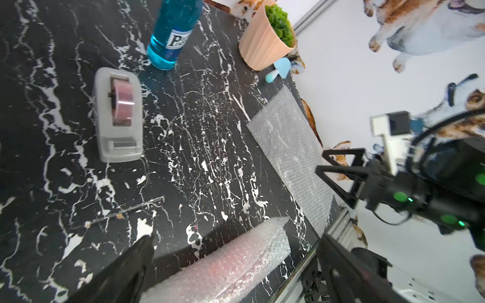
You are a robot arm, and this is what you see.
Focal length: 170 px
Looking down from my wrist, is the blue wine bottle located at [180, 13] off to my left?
yes
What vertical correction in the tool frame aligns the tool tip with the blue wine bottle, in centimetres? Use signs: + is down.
-13.9
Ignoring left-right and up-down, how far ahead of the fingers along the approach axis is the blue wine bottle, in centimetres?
23.3
